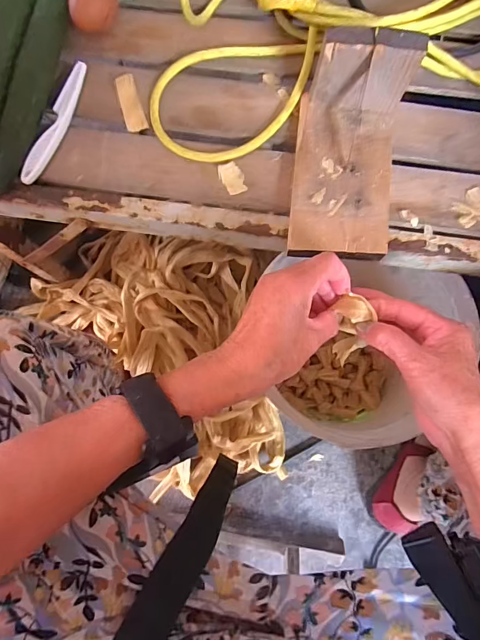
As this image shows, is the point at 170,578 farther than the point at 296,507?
No

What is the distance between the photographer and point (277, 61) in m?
0.41

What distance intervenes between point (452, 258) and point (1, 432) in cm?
38.5

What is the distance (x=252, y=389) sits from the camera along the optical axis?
0.854 feet

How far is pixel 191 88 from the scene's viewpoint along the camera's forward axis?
0.40m

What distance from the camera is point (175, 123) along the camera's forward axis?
1.279ft

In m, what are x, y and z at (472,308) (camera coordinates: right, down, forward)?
(0.271, -0.013, 0.462)

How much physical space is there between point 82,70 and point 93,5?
0.205 feet

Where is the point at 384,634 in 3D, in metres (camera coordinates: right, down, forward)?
(0.102, 0.222, 0.279)

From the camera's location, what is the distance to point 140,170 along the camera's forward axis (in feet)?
1.26

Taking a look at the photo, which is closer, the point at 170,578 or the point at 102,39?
the point at 170,578

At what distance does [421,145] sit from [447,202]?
0.06 meters

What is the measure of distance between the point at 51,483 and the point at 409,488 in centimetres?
53.0

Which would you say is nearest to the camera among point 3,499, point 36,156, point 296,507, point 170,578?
point 3,499

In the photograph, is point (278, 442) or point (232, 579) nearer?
point (232, 579)

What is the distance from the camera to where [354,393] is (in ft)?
2.11

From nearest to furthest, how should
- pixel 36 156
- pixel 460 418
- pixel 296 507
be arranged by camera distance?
pixel 460 418
pixel 36 156
pixel 296 507

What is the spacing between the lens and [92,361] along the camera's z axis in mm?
433

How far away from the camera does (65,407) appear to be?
0.29 m

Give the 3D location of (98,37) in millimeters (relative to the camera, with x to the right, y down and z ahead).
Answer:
(-146, -291, 409)

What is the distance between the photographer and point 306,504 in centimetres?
65.2

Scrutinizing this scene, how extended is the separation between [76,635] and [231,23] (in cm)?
54.8

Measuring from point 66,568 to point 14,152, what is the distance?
35.2 cm
